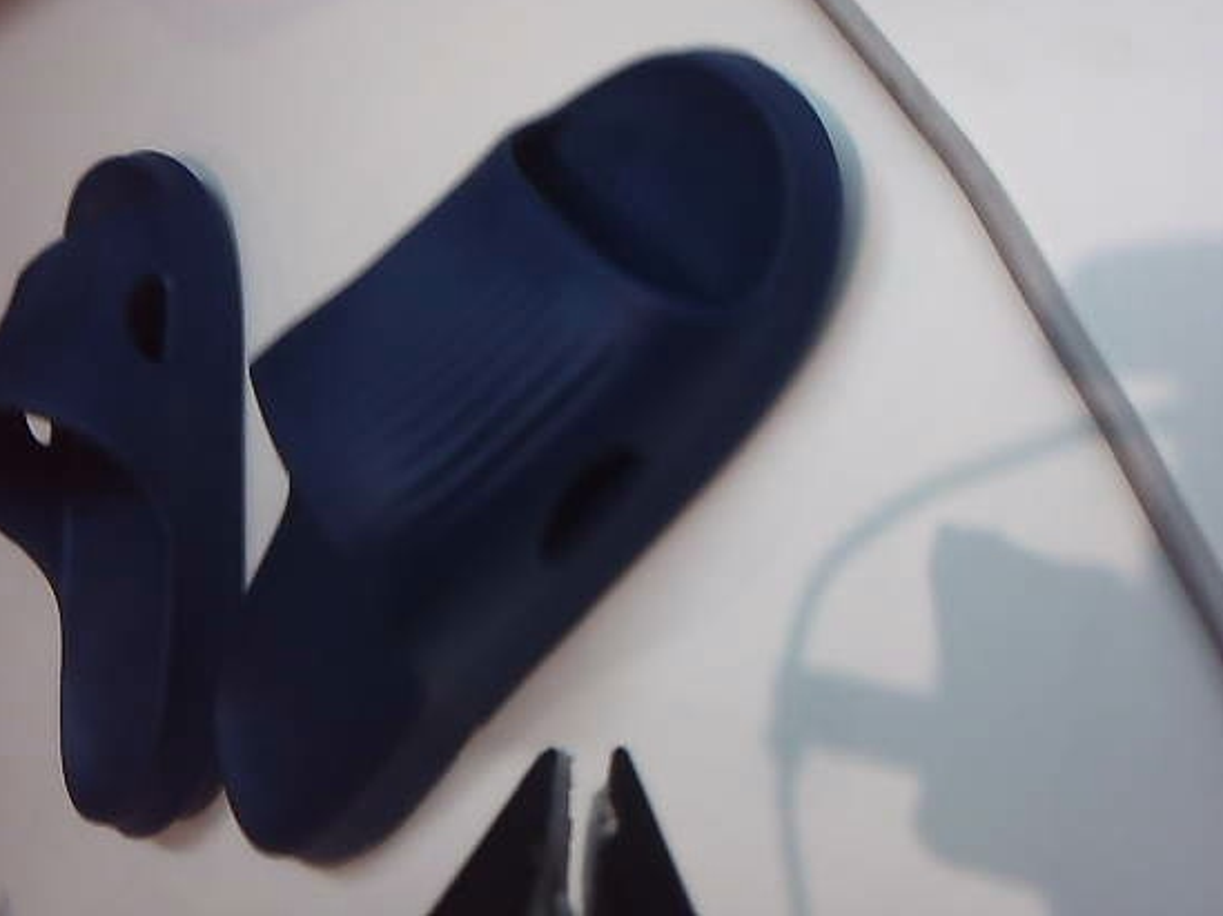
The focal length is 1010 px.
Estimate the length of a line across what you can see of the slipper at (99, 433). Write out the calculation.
Physical size ≈ 27.0 cm
Edges: (99, 166), (99, 819)
Apparent size = 819 − 166 = 653 px
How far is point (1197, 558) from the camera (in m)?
0.19
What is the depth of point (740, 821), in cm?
24.0
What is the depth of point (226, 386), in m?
0.40
